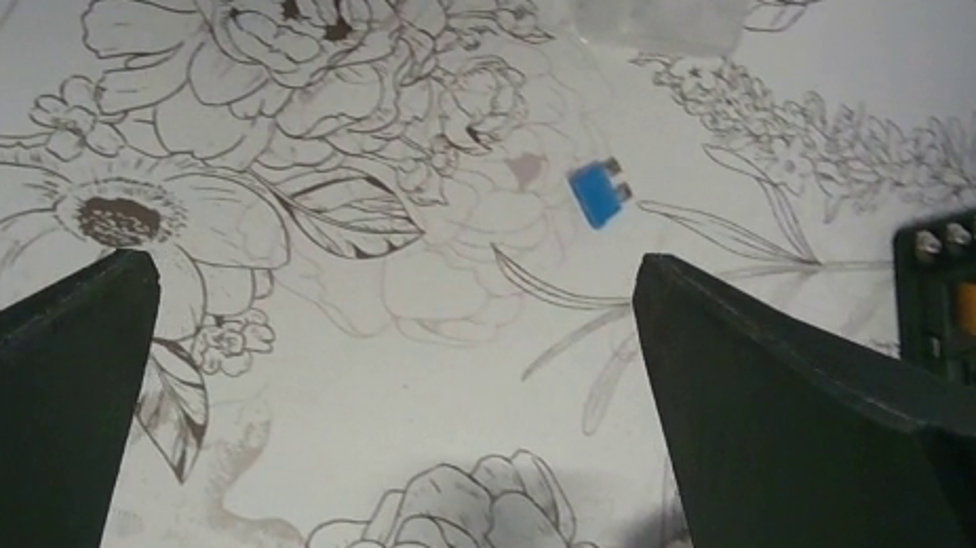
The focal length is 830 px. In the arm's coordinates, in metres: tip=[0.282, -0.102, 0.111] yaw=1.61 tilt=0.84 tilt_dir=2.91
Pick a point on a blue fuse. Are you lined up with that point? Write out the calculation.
Blue fuse: at (597, 186)
Where the gripper would land if it went straight down: (284, 200)
Offset right in the picture ≈ 0.106 m
Offset up in the picture ≈ 0.001 m
Picture right, in the arm's axes = (cos(yaw), sin(yaw)) = (cos(1.61), sin(1.61)) = (-0.039, 0.999)
Picture up, in the arm's axes = (-sin(yaw), cos(yaw)) = (-0.999, -0.039)
Move = offset right × picture right + offset up × picture up = 0.106 × (-0.039, 0.999) + 0.001 × (-0.999, -0.039) = (-0.005, 0.106) m
Target = tip + move = (0.282, -0.102) + (-0.005, 0.106) = (0.277, 0.004) m
Length of the move = √((-0.005)² + 0.106²) = 0.106 m
Lined up (within 0.02 m)? 0.106 ≥ 0.02, so no
